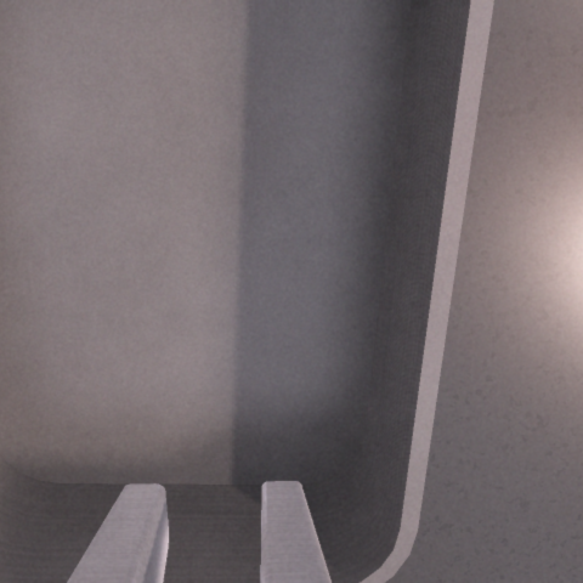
- Up/down (gripper camera) from the gripper axis to point (105,147): Up
- fingertip plane to point (339,492): 15 cm
- the bin at pixel (162,265) left/right from fingers: Left by 3 cm
- point (105,147) horizontal offset from tool tip: Left by 5 cm
- range to the bin at pixel (162,265): 27 cm
